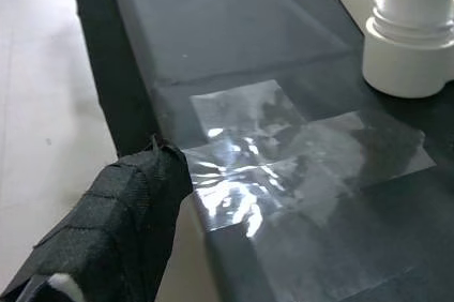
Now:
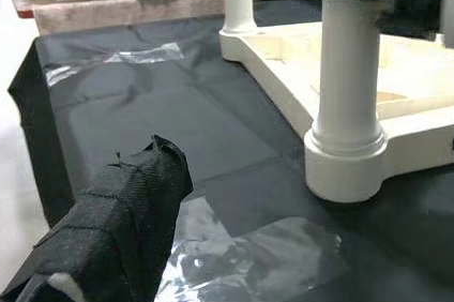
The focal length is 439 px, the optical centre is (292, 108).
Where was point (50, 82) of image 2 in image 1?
out of view
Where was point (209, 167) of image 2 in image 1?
[274, 54]
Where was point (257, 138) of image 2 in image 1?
[328, 32]
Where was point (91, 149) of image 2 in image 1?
[155, 28]
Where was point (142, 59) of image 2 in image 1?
out of view
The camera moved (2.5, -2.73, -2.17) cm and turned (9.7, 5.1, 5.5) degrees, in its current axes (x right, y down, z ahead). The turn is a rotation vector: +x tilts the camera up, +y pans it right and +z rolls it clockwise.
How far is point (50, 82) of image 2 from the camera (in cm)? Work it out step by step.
Match in image 1: out of view, so can't triangulate
Depth ≈ 52.7 cm
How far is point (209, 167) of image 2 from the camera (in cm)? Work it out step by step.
Match in image 1: (274, 54)
Lens distortion: small
With the camera's turn undone = (274, 54) rotated by (-9.7, -5.1, -5.5) degrees = (233, 132)
Disparity in y = 132 − 167 = -35 px
Pixels from centre = 132 − 108 = 24 px
Depth = (focal length × move down − pixels from centre × move ahead) / disparity = (439 × (-2.73) − 24 × (-2.17)) / (-35) = (-1198.47 − (-52.08)) / (-35) = -1146.39 / (-35) = 32.8 cm
